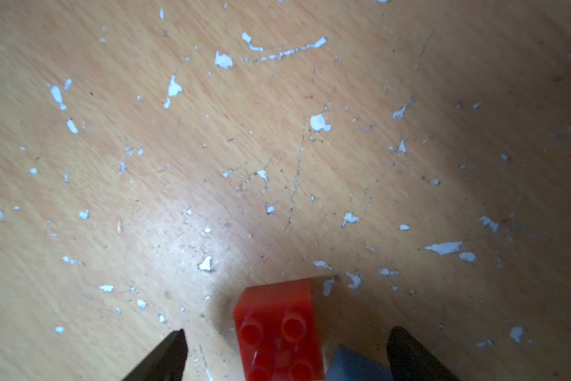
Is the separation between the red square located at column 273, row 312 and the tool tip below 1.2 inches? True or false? True.
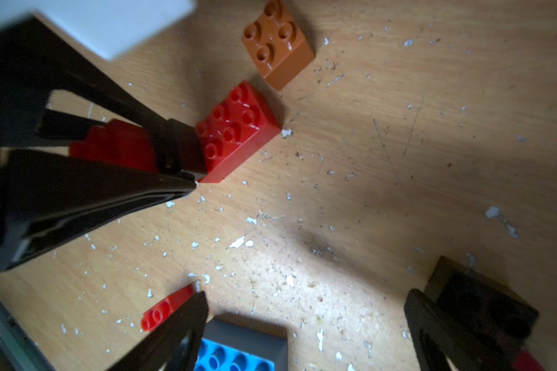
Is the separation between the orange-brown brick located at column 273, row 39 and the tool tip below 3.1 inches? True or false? False.
